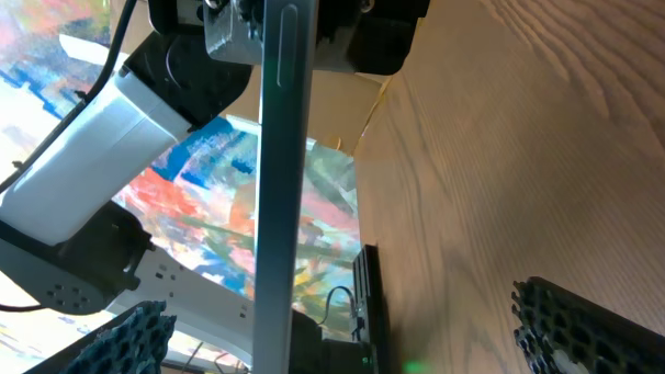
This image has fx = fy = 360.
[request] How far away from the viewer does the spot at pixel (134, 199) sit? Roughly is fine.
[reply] About 107 centimetres
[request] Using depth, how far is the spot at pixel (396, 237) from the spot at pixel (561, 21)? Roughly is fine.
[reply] About 35 centimetres
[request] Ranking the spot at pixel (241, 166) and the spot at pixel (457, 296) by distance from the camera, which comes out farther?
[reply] The spot at pixel (241, 166)
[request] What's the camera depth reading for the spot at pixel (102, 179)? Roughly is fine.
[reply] About 25 centimetres
